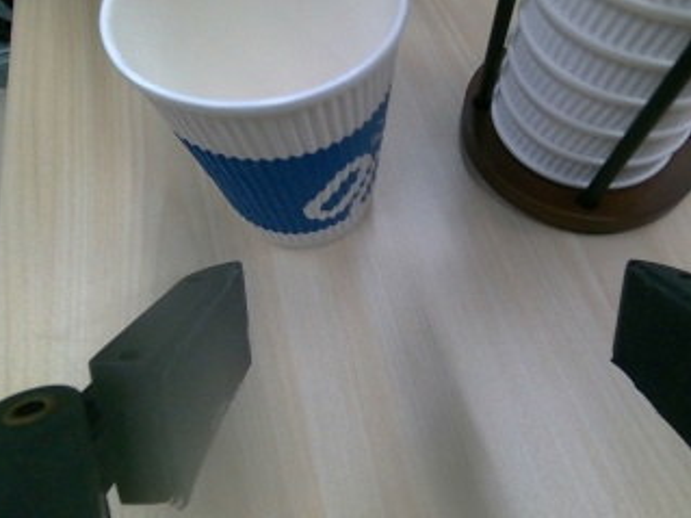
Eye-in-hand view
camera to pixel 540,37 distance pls ~0.148 meters
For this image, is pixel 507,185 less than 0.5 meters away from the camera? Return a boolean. true
